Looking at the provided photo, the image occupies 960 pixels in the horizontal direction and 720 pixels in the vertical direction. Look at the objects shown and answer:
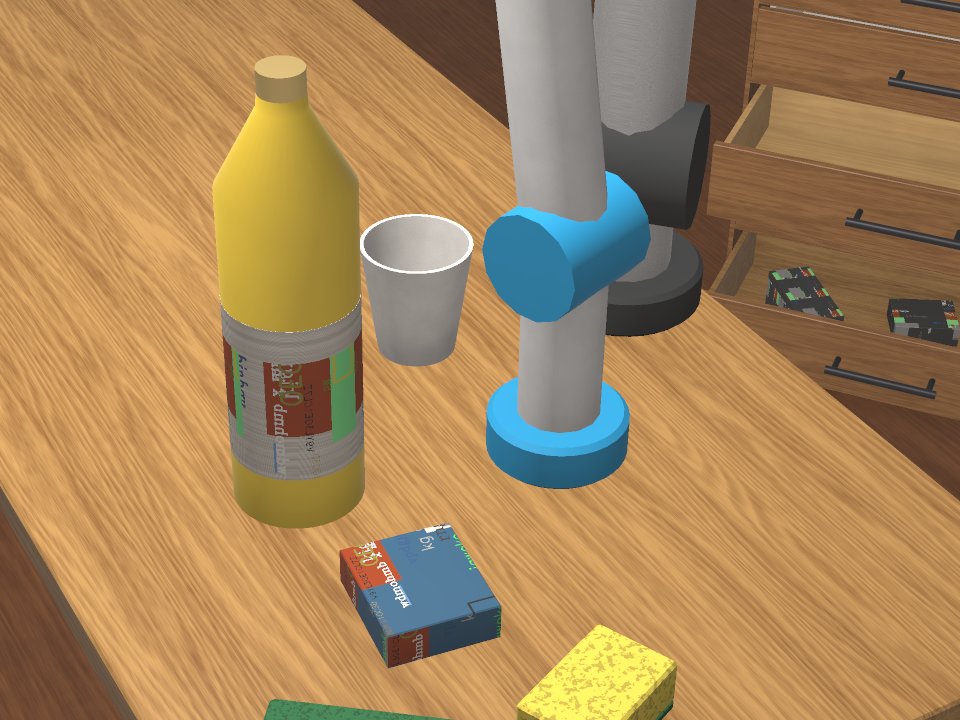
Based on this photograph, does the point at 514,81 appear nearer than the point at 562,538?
Yes

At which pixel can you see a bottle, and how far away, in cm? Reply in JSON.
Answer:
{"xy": [291, 309], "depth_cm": 115.9}

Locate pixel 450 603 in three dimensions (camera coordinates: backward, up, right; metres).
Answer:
(-1.161, -0.147, -0.018)

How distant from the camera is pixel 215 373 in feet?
4.588

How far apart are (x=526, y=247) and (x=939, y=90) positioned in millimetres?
1300

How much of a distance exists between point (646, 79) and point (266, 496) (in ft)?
1.314

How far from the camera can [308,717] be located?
106.6 cm

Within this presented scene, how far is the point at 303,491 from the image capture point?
4.068ft

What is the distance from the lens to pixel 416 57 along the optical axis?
182.7cm

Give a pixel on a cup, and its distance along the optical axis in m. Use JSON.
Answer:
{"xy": [416, 298], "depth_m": 1.365}

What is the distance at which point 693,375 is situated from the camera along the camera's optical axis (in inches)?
55.39

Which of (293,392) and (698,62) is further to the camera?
(698,62)

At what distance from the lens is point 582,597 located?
3.961ft

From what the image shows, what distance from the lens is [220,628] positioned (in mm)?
1178

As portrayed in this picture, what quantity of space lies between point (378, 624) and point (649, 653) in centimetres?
16.3

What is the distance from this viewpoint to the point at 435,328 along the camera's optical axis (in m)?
1.389

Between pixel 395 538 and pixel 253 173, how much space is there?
250mm

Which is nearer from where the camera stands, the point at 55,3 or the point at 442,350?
the point at 442,350

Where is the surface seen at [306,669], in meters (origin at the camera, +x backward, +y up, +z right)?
(-1.151, -0.185, -0.104)
